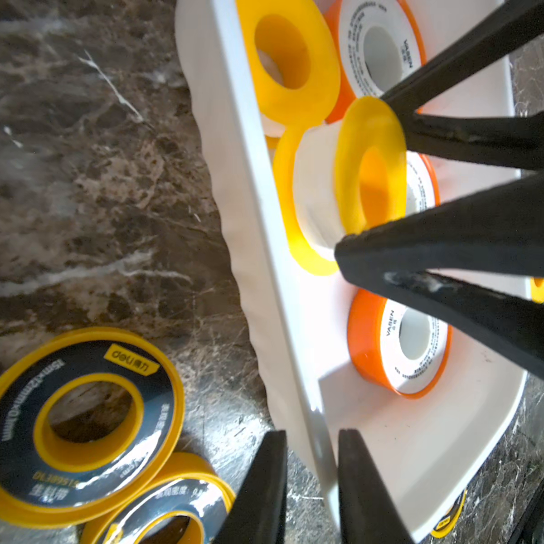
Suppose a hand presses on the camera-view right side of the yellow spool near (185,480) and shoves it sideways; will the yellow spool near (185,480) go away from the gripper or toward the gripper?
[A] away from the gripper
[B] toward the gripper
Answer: A
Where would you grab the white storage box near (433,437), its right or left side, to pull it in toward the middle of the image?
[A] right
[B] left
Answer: B
